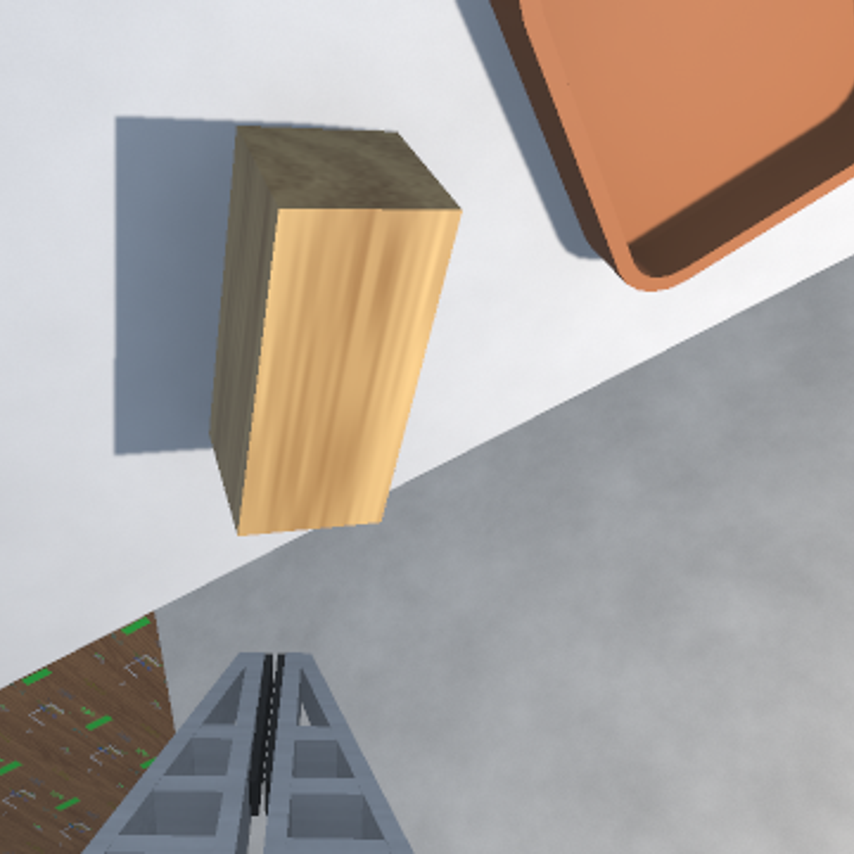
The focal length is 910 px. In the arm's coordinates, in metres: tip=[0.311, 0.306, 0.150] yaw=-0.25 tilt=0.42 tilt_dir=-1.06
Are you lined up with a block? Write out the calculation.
Block: pixel (323, 321)
Where the gripper would land: (142, 193)
Error right in the picture ~ 0.038 m
Error up in the picture ~ -0.018 m
Picture right, in the arm's axes = (cos(yaw), sin(yaw)) = (cos(-0.25), sin(-0.25)) = (0.969, -0.247)
Picture up, in the arm's axes = (-sin(yaw), cos(yaw)) = (0.247, 0.969)
Move = error right * picture right + error up * picture up = 0.038 * (0.969, -0.247) + (-0.018) * (0.247, 0.969) = (0.032, -0.027) m
New position = tip + move = (0.311, 0.306) + (0.032, -0.027) = (0.343, 0.279) m
Distance to move = sqrt(0.032**2 + (-0.027)**2) = 0.042 m
Lined up (within 0.02 m)? 0.042 >= 0.02, so no
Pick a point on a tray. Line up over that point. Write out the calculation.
Tray: pixel (712, 112)
Where the gripper would land: (142, 193)
Error right in the picture ~ 0.175 m
Error up in the picture ~ 0.002 m
Picture right, in the arm's axes = (cos(yaw), sin(yaw)) = (cos(-0.25), sin(-0.25)) = (0.969, -0.247)
Picture up, in the arm's axes = (-sin(yaw), cos(yaw)) = (0.247, 0.969)
Move = error right * picture right + error up * picture up = 0.175 * (0.969, -0.247) + 0.002 * (0.247, 0.969) = (0.170, -0.041) m
New position = tip + move = (0.311, 0.306) + (0.170, -0.041) = (0.481, 0.265) m
Distance to move = sqrt(0.170**2 + (-0.041)**2) = 0.175 m
Lined up already (within 0.02 m)? 0.175 >= 0.02, so no
